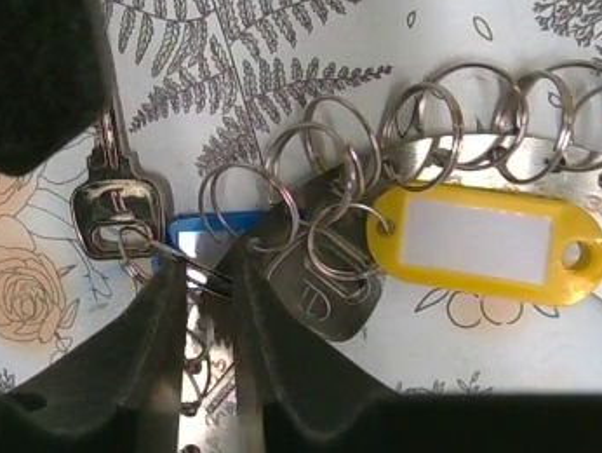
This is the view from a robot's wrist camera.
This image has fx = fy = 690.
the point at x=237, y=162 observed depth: 0.16 m
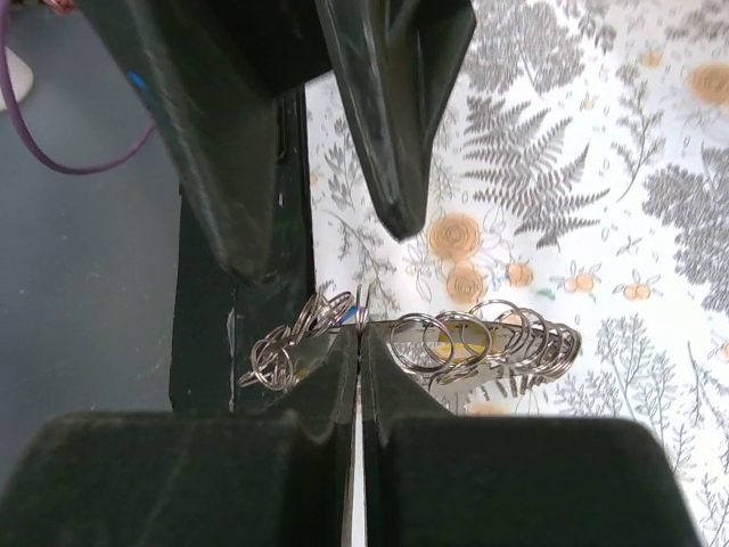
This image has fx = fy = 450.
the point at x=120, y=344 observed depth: 0.38 m
